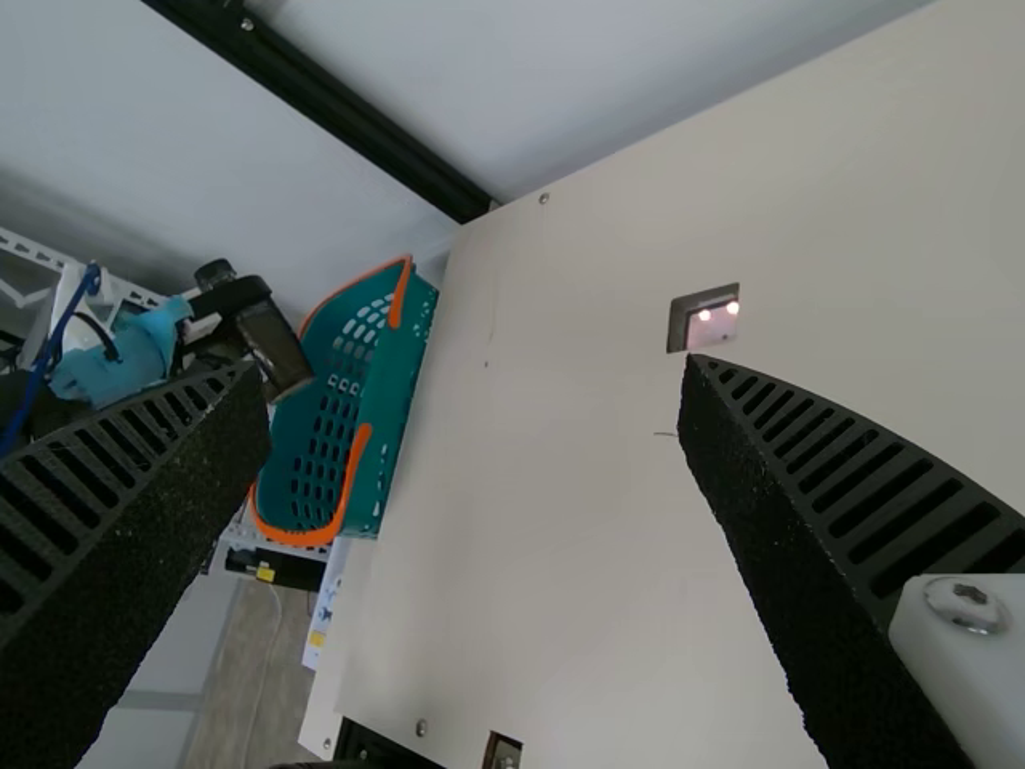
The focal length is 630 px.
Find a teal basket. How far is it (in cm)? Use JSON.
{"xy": [322, 484], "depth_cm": 92.3}
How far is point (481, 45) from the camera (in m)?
0.627
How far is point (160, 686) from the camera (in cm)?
251.1
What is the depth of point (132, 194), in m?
1.030
